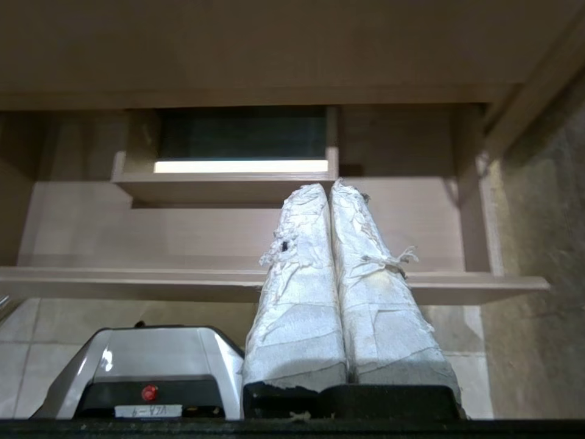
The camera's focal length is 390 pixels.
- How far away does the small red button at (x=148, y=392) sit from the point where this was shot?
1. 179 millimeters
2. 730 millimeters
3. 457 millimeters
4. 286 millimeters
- 2. 730 millimeters
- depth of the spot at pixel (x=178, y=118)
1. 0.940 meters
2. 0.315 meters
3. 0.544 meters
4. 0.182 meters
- 1. 0.940 meters
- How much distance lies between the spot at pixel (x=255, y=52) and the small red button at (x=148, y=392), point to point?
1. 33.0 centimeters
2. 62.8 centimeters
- 2. 62.8 centimeters
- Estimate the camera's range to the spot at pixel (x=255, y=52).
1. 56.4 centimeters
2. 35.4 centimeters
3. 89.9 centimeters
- 1. 56.4 centimeters
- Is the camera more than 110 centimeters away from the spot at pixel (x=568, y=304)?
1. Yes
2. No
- 2. No
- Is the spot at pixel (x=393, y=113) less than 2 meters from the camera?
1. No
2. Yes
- 2. Yes
